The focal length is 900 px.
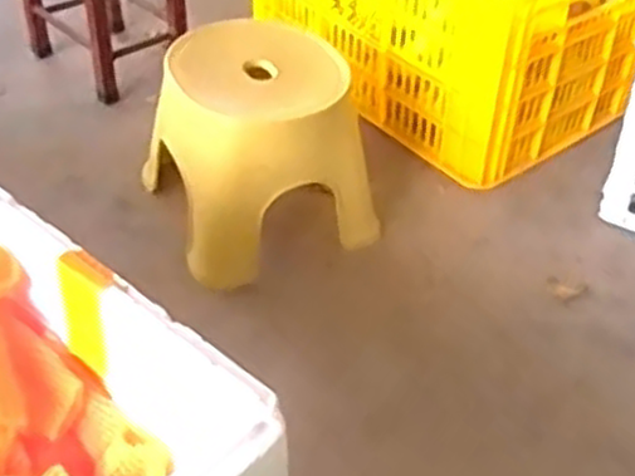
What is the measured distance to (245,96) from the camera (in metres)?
1.165

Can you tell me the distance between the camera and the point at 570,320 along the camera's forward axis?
1.147 m

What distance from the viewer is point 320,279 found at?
47.23 inches

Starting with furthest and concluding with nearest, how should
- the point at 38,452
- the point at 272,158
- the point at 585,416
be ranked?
the point at 272,158 > the point at 585,416 > the point at 38,452

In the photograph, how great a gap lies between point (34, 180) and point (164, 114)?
0.777ft

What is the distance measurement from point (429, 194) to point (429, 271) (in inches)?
7.48

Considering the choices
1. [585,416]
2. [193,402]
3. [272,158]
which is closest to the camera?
[193,402]

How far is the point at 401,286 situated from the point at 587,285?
0.842 feet

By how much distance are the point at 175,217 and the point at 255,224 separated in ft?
0.546

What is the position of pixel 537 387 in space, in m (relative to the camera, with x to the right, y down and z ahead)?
(0.259, 0.175, 1.051)

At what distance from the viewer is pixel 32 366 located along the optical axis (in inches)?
31.01

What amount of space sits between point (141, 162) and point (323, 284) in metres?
0.343

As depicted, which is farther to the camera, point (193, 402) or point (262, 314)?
point (262, 314)

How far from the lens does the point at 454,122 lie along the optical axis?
1311mm

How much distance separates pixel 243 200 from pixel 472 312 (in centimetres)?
32.3

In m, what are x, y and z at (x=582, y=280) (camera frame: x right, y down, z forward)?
(0.363, 0.059, 1.206)

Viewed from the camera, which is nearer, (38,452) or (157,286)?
(38,452)

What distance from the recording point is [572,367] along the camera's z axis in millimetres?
1076

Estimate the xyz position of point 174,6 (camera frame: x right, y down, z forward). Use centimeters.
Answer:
(-23.1, -37.6, 145.7)

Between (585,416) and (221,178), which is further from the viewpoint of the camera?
(221,178)

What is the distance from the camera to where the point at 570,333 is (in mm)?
1126

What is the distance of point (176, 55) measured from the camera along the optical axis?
3.902 feet

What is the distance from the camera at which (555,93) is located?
1320 mm
